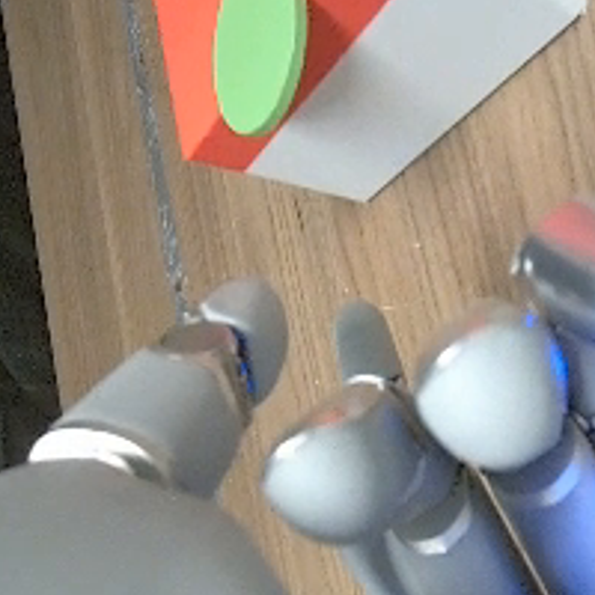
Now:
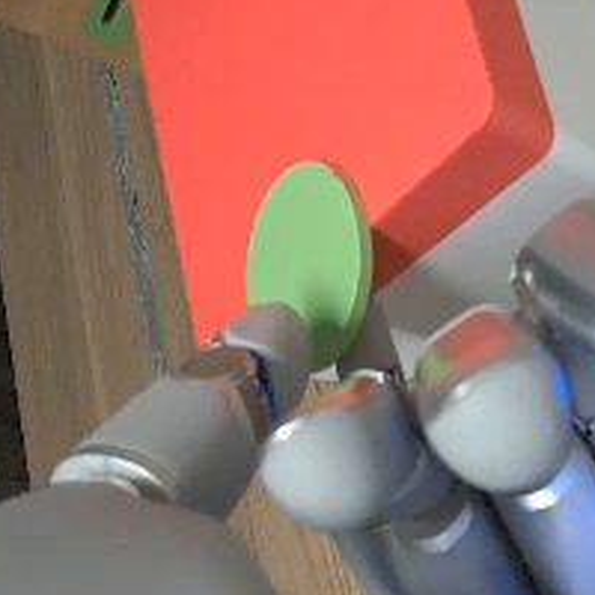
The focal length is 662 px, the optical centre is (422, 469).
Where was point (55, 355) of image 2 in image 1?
[71, 221]
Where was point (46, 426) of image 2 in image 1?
[63, 291]
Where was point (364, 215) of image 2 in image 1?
out of view
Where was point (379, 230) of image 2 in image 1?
out of view
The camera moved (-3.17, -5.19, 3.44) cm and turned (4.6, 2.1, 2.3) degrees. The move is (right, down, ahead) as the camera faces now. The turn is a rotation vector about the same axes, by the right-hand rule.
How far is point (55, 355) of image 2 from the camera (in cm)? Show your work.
Match in image 1: (71, 221)
Lens distortion: small, but non-square pixels can throw off triangulation
Depth by eye ≈ 52.5 cm
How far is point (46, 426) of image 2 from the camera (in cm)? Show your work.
Match in image 1: (63, 291)
Lens distortion: small, but non-square pixels can throw off triangulation
Depth by eye ≈ 54.4 cm
